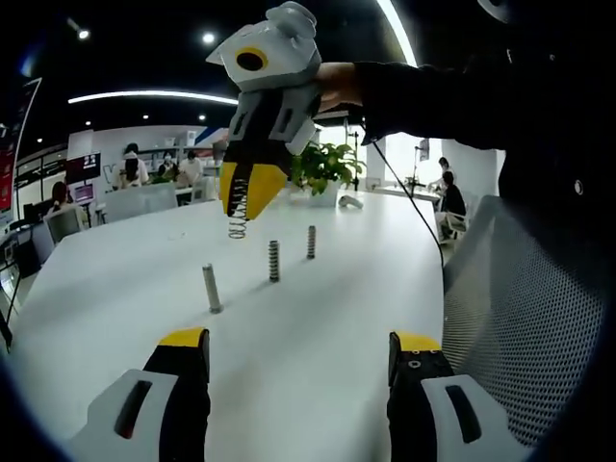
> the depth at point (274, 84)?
approximately 0.145 m
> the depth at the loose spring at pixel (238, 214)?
approximately 0.169 m
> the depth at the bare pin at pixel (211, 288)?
approximately 0.198 m
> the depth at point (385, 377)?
approximately 0.131 m
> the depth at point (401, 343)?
approximately 0.087 m
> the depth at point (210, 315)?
approximately 0.203 m
